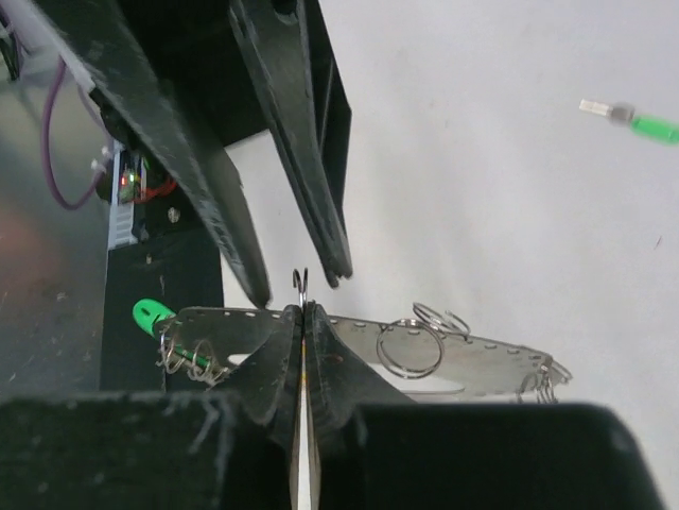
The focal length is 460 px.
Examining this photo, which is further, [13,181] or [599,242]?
[13,181]

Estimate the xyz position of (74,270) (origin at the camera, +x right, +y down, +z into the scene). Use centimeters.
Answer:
(-28.9, 1.7, 47.9)

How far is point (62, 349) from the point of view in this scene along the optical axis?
0.436 meters

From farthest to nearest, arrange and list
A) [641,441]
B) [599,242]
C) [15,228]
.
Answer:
1. [15,228]
2. [599,242]
3. [641,441]

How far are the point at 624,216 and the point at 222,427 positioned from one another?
506 mm

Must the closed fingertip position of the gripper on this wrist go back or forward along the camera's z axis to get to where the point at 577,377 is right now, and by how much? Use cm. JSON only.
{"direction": "forward", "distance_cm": 23.6}

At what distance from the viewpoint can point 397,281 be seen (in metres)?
0.440

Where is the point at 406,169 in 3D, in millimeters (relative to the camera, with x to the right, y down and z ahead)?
(72, -92, 502)

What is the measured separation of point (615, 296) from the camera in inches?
16.32

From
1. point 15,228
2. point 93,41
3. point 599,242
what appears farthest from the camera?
point 15,228

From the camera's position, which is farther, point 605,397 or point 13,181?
point 13,181

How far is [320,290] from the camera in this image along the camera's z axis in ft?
1.447

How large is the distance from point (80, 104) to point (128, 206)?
0.684 feet

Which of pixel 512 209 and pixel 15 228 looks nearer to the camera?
pixel 512 209

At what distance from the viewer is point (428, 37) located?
0.601 meters

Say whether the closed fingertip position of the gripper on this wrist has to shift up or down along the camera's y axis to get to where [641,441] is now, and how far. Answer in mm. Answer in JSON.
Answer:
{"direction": "down", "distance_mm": 122}

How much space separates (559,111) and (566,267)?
7.69 inches

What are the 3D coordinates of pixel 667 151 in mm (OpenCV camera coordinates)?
(330, -105, 483)

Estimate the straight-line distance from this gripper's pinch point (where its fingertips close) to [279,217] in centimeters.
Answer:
34.7

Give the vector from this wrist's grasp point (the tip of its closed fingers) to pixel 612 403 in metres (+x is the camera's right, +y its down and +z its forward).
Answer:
(0.227, 0.098, 0.225)

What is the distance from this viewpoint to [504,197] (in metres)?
0.474

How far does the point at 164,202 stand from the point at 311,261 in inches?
7.42

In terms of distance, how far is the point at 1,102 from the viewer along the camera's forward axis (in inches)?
24.62

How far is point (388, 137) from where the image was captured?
1.722 feet

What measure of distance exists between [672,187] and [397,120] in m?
0.280

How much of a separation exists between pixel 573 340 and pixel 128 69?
0.396 metres

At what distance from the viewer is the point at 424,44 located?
0.596m
